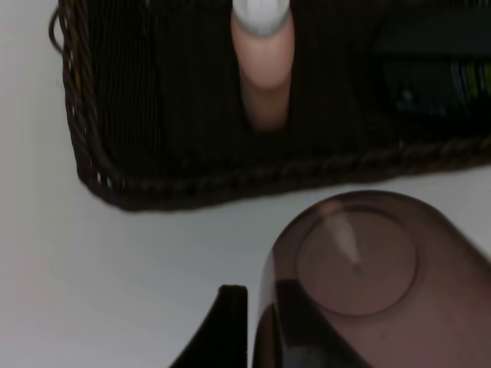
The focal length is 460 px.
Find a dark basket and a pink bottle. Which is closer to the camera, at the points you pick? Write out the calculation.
Dark basket: pixel (140, 63), depth ≈ 32.0 cm
Pink bottle: pixel (263, 31), depth ≈ 22.5 cm
Comparison: 22.5 < 32.0
Closer: pink bottle
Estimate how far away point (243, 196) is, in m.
0.229
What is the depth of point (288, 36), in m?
0.236
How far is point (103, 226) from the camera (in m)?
0.318
